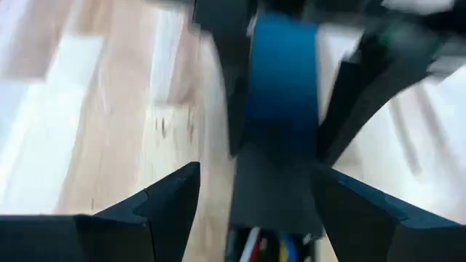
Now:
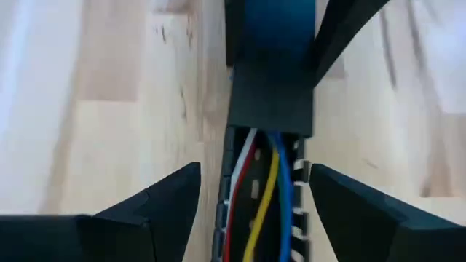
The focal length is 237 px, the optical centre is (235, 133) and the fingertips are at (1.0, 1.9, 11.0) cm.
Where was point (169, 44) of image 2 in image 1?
[169, 138]
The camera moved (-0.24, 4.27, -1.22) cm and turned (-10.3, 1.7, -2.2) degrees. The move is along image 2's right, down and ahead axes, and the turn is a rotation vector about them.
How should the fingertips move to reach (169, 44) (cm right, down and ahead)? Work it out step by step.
In image 1: (169, 138)
Lens distortion: small
Corrected for the turn = (169, 138) rotated by (10.3, -1.7, 2.2) degrees = (161, 92)
Parallax in y = 92 - 44 = 48 px
Pixels from centre = 92 - 133 = -41 px
Depth = (focal length · move down - pixels from centre · move ahead) / parallax = (237 · 4.27 - (-41) · (-1.22)) / 48 = (1011.99 - 50.02) / 48 = 961.97 / 48 = 20.0 cm
Right of the camera = (x - centre x) · depth / focal length = (169 - 235) · 20.0 / 237 = -5.6 cm
Down from the camera = (y - centre y) · depth / focal length = (44 - 133) · 20.0 / 237 = -7.5 cm
Offset = (right, down, depth) - fingertips = (-5.6, -7.5, 20.0) - (1.0, 1.9, 11.0) = (-6.6, -9.4, 9.0) cm
If I closed now, would that point be between the fingertips? no
